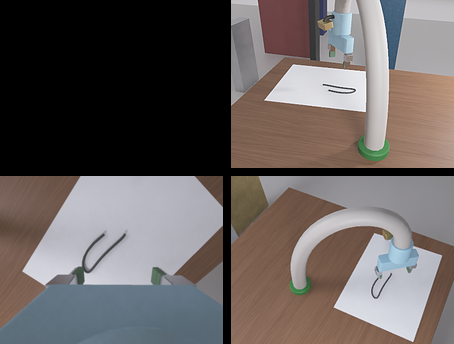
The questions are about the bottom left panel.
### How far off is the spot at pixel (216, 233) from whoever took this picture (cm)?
Close to 24.1cm.

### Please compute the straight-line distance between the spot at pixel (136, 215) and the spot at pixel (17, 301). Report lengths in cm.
Somewhere around 41.1cm.

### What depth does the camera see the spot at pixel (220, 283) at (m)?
The camera is 0.976m from the spot at pixel (220, 283).

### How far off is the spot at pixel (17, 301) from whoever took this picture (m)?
That's 0.298m.

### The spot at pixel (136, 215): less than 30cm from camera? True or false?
True

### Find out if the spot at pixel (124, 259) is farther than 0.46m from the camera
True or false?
False

